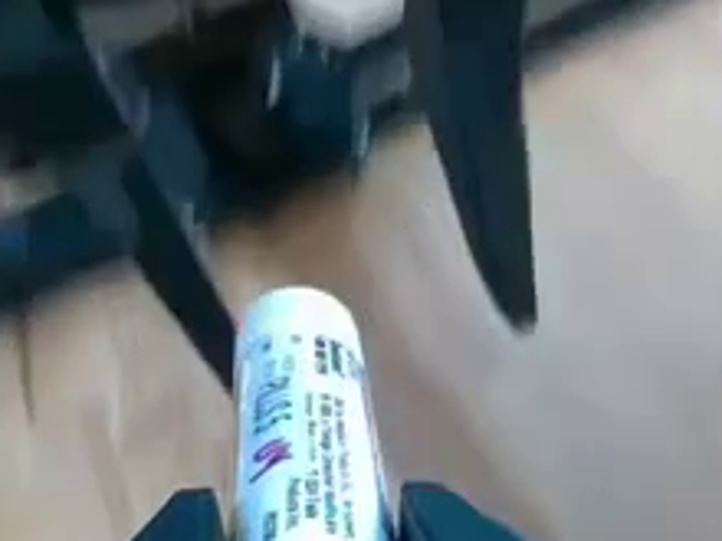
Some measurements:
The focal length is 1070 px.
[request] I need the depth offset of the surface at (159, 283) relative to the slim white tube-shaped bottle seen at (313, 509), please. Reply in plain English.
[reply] Roughly 4.4 inches.
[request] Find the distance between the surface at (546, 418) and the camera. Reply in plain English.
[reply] The camera is 19.0 inches from the surface at (546, 418).
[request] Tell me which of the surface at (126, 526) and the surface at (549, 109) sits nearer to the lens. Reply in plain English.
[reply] The surface at (126, 526) is closer.
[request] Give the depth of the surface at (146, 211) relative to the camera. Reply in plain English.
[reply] Estimated at 8.1 inches.
